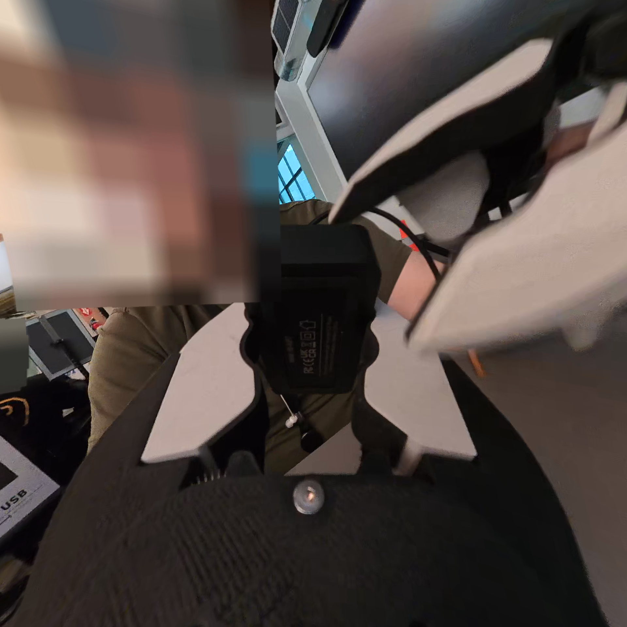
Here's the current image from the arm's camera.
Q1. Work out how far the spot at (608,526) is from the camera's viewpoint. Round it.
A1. Estimated at 16 centimeters.

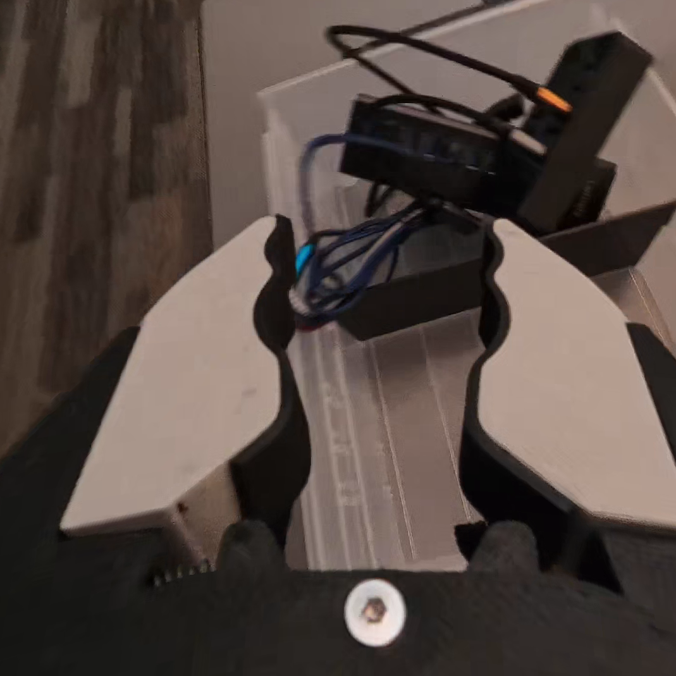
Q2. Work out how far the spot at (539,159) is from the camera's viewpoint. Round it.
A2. Estimated at 24 centimeters.

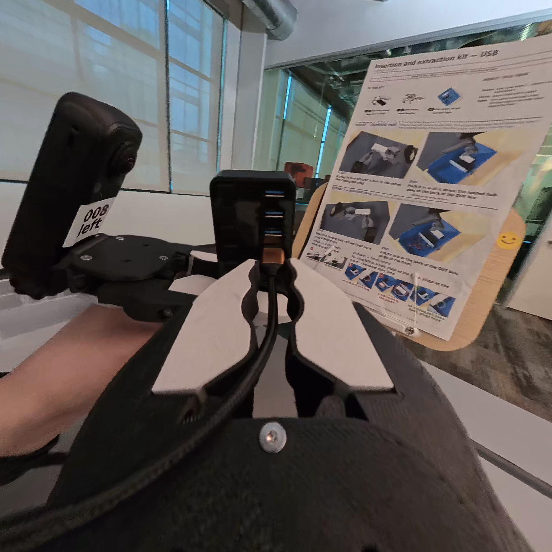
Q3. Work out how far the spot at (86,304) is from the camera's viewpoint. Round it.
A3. Estimated at 48 centimeters.

